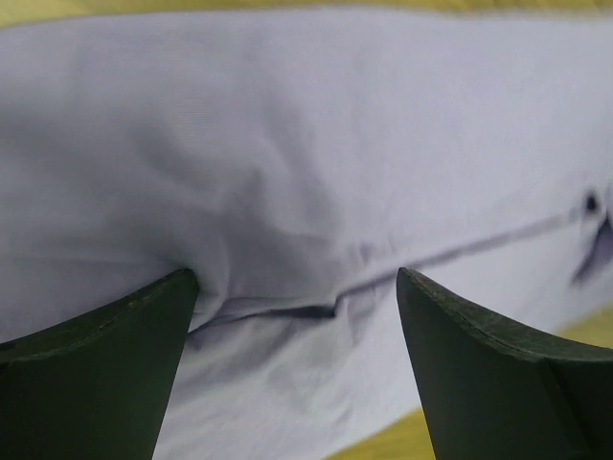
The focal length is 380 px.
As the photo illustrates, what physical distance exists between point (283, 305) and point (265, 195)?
2.21 inches

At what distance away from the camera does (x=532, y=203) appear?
253mm

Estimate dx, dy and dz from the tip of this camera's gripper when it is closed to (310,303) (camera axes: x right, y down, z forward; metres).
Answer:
(0.007, 0.018, 0.038)

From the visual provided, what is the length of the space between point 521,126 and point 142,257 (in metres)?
0.222

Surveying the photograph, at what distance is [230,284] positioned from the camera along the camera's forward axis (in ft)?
0.529

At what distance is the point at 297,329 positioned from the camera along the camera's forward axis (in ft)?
0.626

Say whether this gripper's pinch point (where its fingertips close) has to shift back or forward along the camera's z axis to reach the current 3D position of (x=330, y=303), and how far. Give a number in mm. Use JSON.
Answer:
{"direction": "forward", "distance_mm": 44}

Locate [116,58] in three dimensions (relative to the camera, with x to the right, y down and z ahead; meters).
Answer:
(-0.061, -0.056, 0.118)

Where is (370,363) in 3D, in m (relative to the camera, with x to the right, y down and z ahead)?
(0.037, 0.078, 0.228)

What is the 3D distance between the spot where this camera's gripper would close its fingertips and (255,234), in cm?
2.6

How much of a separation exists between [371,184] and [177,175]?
9.1cm

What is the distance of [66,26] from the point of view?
11.0 cm

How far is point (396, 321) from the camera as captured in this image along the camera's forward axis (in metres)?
0.227

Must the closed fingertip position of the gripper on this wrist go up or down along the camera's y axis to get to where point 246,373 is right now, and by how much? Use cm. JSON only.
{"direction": "down", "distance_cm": 5.2}

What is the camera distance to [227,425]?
0.192 meters

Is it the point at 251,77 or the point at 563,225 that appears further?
the point at 563,225

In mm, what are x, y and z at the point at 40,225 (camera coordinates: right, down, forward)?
(-87, -3, 120)

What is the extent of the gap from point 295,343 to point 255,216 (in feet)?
0.245

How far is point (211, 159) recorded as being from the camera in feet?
0.457

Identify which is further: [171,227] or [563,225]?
[563,225]

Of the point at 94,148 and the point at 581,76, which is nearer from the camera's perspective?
the point at 94,148

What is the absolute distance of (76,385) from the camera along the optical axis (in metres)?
0.076

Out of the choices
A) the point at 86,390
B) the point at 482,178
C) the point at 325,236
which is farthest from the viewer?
the point at 482,178

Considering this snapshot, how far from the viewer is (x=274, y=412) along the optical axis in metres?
0.206

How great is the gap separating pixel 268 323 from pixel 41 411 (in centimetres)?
11.9

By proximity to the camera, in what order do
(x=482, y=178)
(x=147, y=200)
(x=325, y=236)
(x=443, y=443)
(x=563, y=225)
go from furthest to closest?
(x=563, y=225) → (x=482, y=178) → (x=325, y=236) → (x=147, y=200) → (x=443, y=443)

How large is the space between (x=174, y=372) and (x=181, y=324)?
0.056ft
